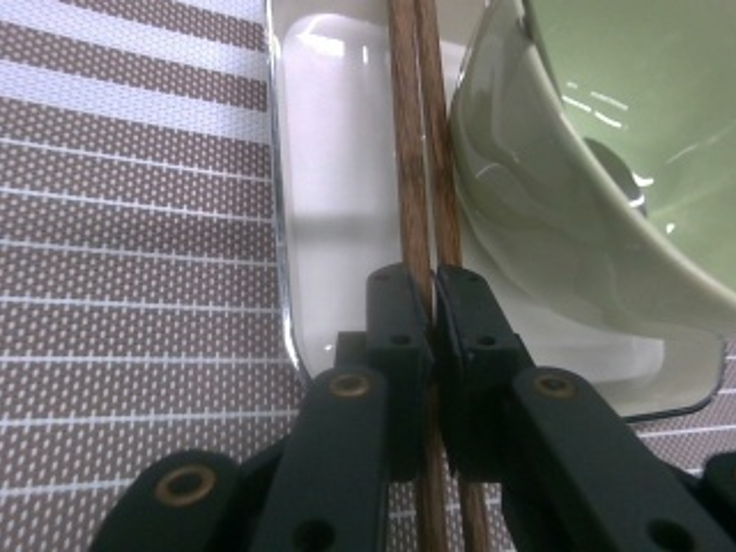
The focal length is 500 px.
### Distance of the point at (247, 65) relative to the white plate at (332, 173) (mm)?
42 mm.

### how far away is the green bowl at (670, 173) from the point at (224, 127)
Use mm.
151 mm.

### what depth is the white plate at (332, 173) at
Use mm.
147 mm.

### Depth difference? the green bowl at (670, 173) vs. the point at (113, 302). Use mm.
61 mm.

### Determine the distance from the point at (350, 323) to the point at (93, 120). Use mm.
83 mm.

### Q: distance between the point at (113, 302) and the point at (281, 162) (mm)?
57 mm.

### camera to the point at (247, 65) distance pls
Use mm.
150 mm.

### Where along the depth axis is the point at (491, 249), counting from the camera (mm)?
130 mm.

